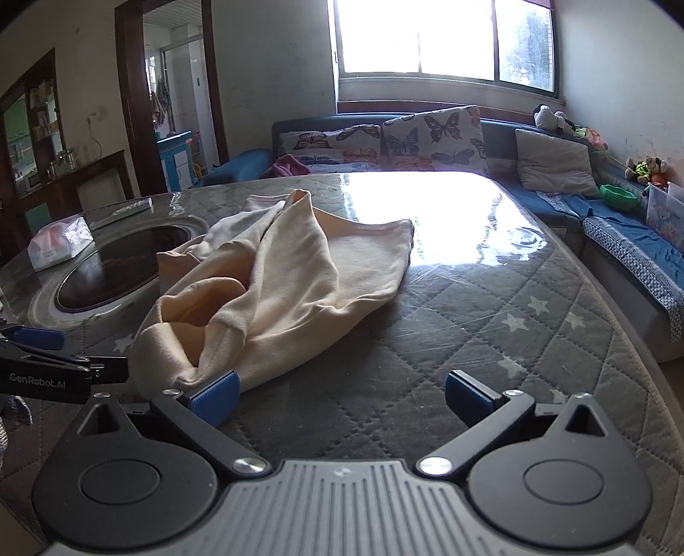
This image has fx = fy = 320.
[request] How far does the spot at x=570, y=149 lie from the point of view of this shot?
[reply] It's 152 centimetres away.
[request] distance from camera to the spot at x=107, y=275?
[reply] 35 centimetres.
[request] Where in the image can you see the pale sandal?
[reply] I can't find the pale sandal in this picture.
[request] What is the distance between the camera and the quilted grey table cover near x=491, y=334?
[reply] 22 centimetres from the camera.
